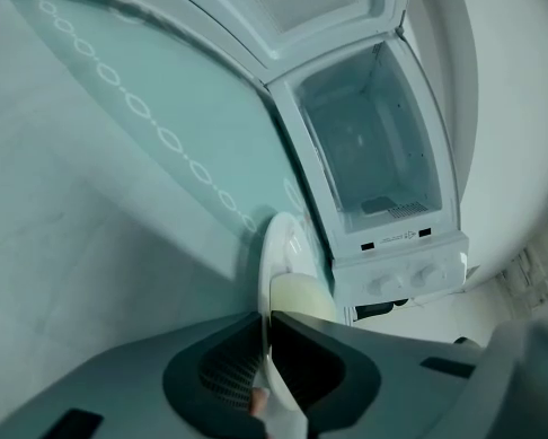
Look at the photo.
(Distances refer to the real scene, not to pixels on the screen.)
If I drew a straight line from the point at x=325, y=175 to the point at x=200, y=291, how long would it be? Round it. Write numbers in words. Twenty-six centimetres.
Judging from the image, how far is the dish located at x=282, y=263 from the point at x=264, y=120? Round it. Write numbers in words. Twenty-two centimetres.
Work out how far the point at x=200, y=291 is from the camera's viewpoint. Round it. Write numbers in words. Eight centimetres.
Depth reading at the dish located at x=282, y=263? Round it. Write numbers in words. Fourteen centimetres.
